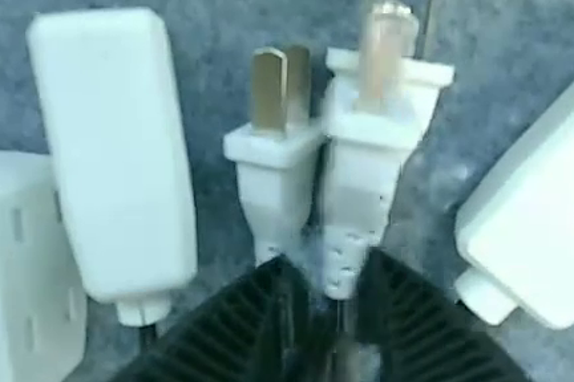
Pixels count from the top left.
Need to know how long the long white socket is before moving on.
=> 0.061 m
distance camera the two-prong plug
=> 0.106 m
